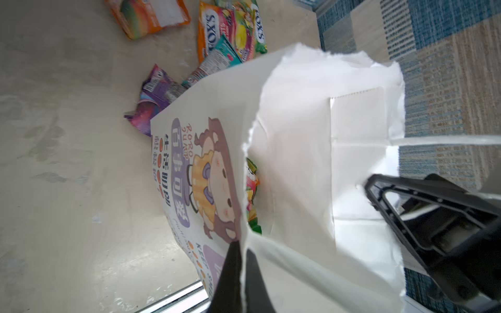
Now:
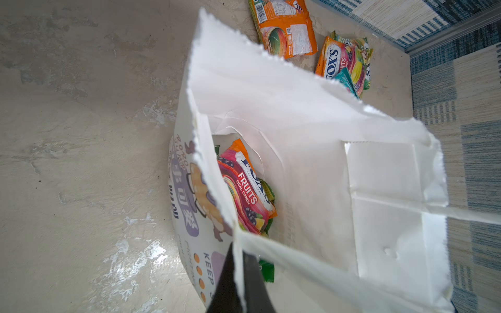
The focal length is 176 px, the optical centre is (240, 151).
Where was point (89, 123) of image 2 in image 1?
out of view
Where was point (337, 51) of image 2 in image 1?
[214, 16]
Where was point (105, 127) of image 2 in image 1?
out of view
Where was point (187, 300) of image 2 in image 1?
[65, 300]
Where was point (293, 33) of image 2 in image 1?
[152, 2]
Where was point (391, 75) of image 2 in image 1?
[296, 35]
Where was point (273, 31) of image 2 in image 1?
[123, 2]
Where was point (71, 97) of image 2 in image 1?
out of view
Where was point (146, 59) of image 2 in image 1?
out of view
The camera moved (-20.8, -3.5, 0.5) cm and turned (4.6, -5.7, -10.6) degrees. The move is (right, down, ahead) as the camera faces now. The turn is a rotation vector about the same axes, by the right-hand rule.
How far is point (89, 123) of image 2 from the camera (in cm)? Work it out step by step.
Match in image 1: out of view, so can't triangulate
Estimated depth: about 25.9 cm
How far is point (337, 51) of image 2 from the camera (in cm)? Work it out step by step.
Match in image 1: (214, 16)
Lens distortion: small, but non-square pixels can throw off triangulation
Estimated depth: about 43.5 cm
